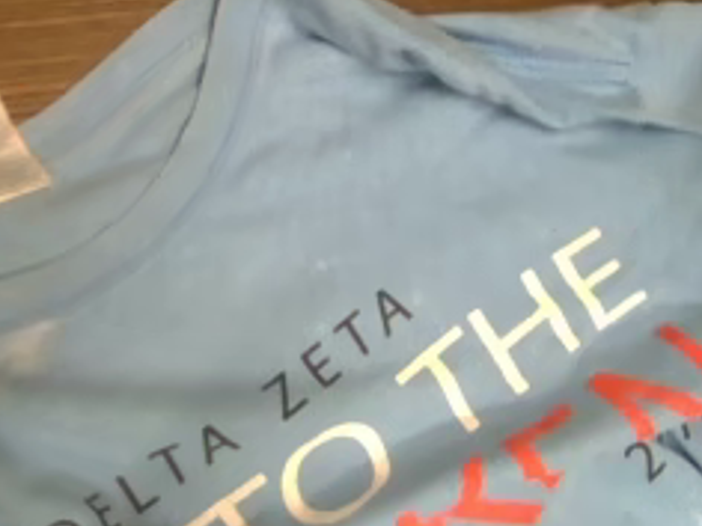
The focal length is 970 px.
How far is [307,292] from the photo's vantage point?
13.08 inches

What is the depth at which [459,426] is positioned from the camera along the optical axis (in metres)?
0.341

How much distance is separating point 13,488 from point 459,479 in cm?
14.6

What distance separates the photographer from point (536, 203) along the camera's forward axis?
1.177 ft

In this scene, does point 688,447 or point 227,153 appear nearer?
point 227,153

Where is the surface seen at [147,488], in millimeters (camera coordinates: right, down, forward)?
(-66, 72, 312)

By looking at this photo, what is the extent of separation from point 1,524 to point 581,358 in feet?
0.670

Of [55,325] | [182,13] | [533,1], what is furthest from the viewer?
[533,1]

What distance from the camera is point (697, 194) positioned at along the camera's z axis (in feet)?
1.235

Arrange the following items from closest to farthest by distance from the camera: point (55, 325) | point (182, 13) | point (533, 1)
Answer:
point (55, 325) → point (182, 13) → point (533, 1)

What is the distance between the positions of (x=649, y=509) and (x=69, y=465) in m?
0.198

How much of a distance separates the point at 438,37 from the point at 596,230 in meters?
0.091

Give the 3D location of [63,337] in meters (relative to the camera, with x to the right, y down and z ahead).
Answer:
(-0.093, 0.024, 0.308)

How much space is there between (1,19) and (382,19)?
0.134 meters

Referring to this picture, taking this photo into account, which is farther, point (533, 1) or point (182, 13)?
point (533, 1)

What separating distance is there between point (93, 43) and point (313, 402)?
0.145m

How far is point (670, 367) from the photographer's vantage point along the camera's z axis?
36.3 centimetres

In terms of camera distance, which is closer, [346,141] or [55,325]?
[55,325]

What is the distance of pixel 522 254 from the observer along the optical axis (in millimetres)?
355

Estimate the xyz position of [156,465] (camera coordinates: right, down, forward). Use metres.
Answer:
(-0.064, 0.065, 0.313)

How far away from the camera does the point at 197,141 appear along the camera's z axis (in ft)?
1.068

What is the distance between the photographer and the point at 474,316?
34.7 centimetres

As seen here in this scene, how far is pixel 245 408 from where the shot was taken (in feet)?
1.055
